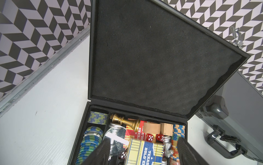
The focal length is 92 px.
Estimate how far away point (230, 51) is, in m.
0.181
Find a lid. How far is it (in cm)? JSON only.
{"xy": [156, 56], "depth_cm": 18.4}
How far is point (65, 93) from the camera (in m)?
0.268
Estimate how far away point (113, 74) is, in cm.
20.2
